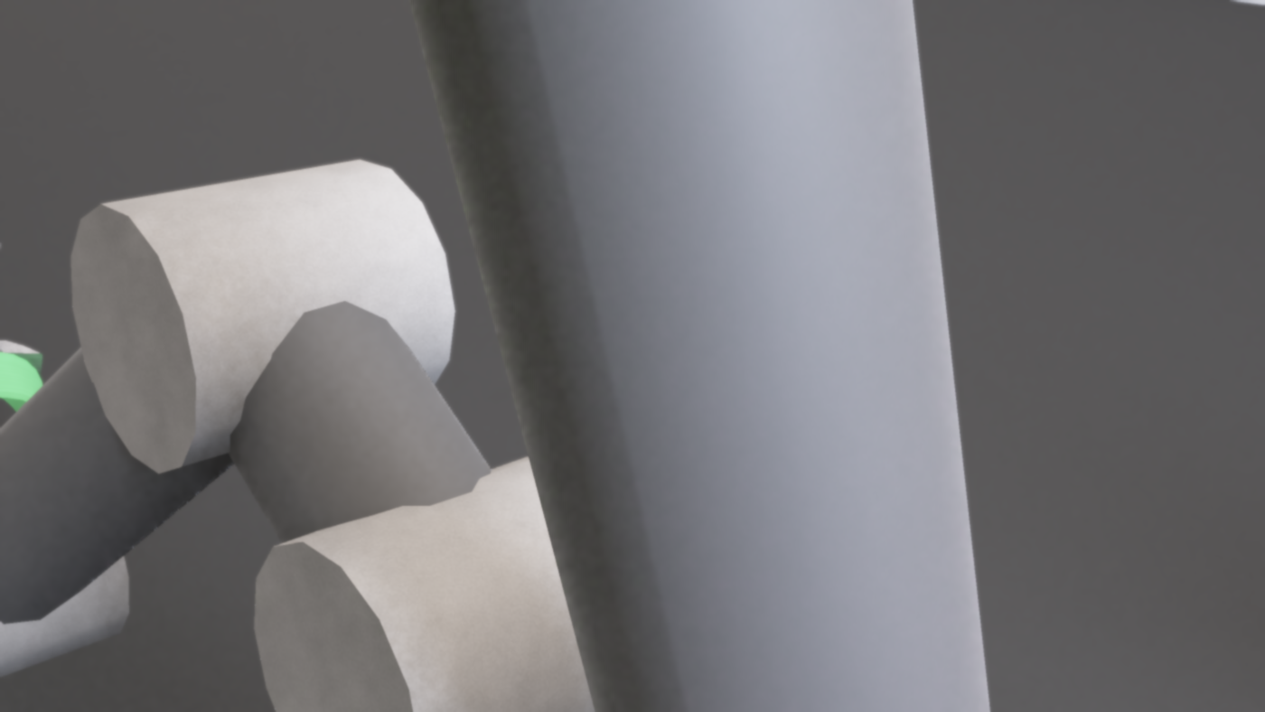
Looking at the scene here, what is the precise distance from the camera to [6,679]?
0.734 meters

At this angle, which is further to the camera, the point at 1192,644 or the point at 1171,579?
the point at 1171,579

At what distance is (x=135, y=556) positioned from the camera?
0.859 m

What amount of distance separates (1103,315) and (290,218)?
974 mm

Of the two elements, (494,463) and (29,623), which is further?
(494,463)

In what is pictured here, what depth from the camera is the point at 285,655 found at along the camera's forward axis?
16.70 inches

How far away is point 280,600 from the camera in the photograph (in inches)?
16.44

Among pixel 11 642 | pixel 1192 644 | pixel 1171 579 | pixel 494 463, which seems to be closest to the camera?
pixel 11 642

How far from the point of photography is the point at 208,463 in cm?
49.8

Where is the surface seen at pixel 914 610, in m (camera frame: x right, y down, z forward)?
(0.050, 0.045, 0.258)

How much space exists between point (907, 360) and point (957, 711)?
0.075 metres

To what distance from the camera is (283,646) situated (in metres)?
0.424

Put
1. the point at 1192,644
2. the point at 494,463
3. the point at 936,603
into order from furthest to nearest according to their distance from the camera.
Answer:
the point at 494,463
the point at 1192,644
the point at 936,603

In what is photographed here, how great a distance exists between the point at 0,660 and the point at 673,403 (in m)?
0.439

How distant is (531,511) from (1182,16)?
3.235 m

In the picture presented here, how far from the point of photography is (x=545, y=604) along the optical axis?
0.405 metres

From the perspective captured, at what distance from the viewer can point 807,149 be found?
0.703 feet

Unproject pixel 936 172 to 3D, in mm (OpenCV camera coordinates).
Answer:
(377, -228, 1811)

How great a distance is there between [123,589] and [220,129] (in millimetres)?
1573

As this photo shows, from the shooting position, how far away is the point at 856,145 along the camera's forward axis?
22.0 centimetres

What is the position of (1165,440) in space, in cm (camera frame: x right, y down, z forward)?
(37.2, 5.9, 102.0)

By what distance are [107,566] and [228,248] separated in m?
0.183

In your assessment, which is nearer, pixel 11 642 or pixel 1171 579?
pixel 11 642
